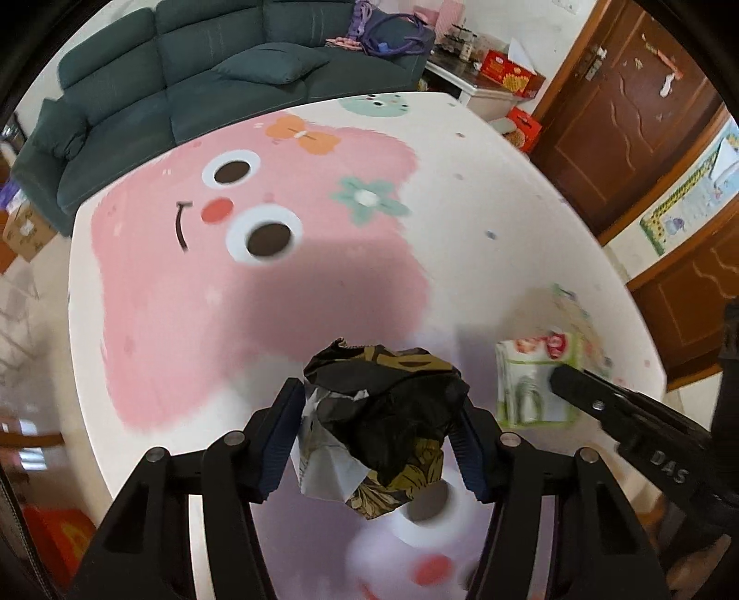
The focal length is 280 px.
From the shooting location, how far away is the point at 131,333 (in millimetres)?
177

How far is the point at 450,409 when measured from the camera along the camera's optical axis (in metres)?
0.092

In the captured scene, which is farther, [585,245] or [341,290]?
[585,245]

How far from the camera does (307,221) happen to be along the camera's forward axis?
243 mm

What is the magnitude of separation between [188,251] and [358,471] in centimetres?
23.0

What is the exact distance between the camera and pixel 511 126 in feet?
4.268

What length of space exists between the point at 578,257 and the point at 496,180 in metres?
0.152

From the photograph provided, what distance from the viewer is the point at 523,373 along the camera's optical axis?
0.489 ft

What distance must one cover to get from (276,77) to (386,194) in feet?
3.191

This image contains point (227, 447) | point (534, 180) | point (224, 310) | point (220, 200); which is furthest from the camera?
point (534, 180)

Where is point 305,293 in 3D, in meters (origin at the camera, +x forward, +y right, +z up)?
(0.217, -0.049, 0.015)

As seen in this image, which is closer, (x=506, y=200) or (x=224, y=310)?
(x=224, y=310)

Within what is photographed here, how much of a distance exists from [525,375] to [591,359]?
180 mm

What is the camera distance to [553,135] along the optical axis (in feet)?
4.533

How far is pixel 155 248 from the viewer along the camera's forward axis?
209 mm

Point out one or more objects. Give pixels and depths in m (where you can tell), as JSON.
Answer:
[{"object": "dark teal sofa", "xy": [193, 74]}, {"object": "cartoon play mat", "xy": [485, 194], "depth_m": 0.302}]

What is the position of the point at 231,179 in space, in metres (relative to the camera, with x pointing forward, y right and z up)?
(0.251, -0.144, 0.141)

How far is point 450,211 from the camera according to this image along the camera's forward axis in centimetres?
27.7
